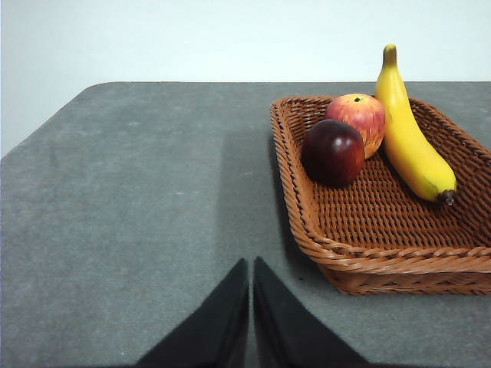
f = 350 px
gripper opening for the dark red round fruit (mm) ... 62
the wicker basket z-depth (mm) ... 297
